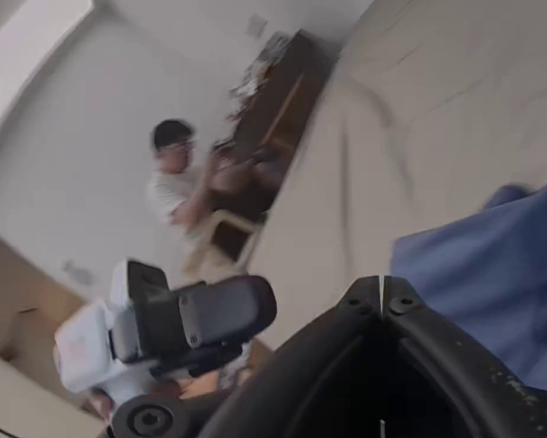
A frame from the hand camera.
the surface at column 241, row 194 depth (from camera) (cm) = 172.5
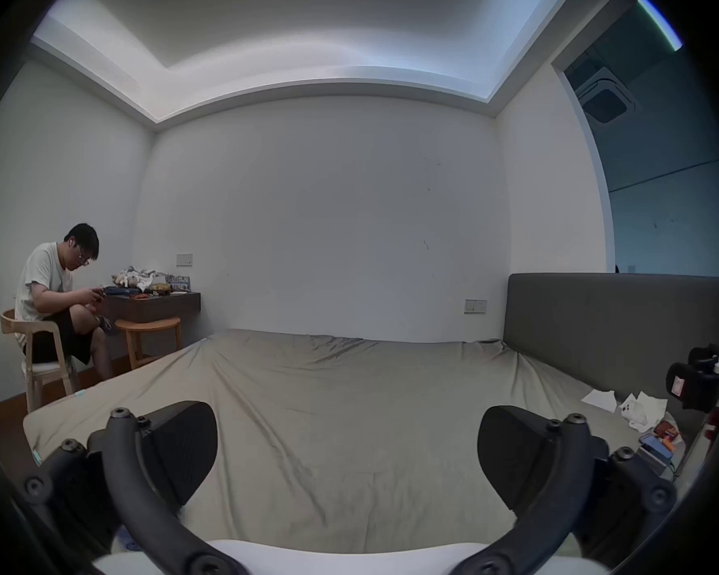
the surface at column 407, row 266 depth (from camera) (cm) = 148.9
